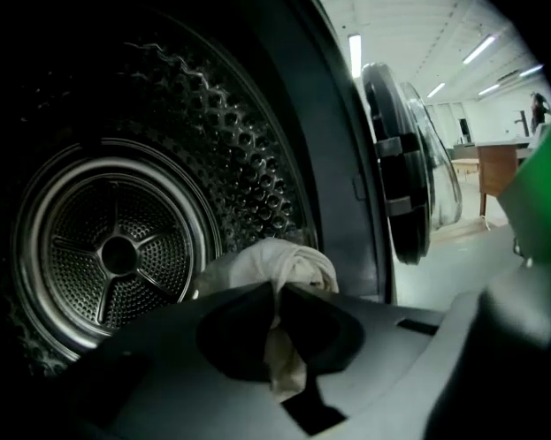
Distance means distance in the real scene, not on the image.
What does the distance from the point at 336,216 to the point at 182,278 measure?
1.426ft

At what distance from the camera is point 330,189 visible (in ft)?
0.47

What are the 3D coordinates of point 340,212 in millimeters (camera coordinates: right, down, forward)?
(75, -9, 145)

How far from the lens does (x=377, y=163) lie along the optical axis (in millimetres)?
116

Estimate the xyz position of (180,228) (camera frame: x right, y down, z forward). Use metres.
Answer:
(-0.294, 0.027, 0.363)

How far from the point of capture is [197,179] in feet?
1.17

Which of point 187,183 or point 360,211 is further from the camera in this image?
point 187,183

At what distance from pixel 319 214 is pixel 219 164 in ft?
0.91

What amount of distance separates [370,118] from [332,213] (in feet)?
0.42

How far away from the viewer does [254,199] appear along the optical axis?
31.7 centimetres

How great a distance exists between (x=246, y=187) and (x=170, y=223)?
0.26m

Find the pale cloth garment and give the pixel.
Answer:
[274,262]

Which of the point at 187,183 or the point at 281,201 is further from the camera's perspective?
the point at 187,183

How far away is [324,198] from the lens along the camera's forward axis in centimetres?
15.0

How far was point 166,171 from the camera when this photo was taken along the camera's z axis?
303mm

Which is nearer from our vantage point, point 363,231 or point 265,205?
point 363,231

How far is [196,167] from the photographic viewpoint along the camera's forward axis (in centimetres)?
32.7

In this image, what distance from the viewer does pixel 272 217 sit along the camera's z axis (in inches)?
12.08

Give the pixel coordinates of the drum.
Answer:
(118, 254)
